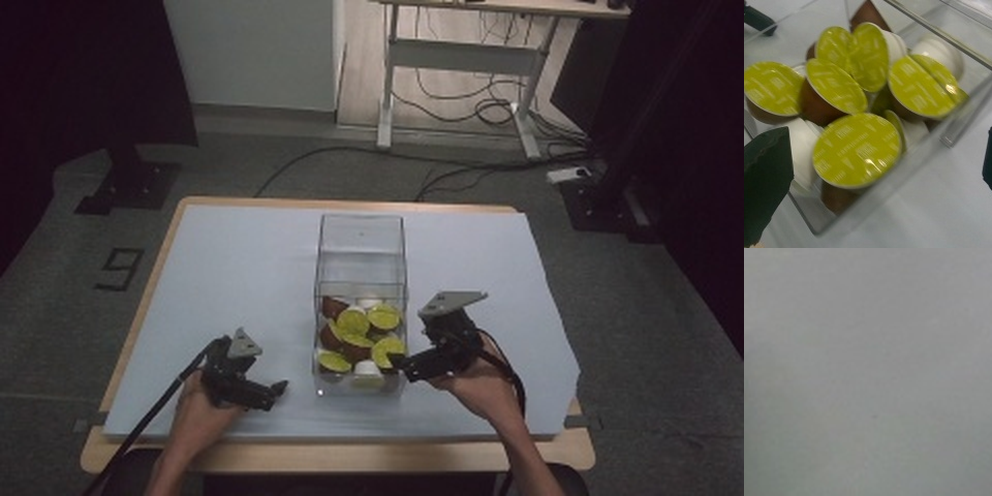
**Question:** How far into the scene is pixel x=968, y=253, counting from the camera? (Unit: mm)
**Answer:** 105

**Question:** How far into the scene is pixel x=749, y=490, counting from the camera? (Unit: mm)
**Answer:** 93

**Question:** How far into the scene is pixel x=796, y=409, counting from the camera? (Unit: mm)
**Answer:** 97

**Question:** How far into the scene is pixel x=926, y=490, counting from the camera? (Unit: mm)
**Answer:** 90

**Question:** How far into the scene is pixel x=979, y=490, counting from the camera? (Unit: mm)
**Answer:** 90

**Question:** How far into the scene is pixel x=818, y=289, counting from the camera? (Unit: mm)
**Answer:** 105

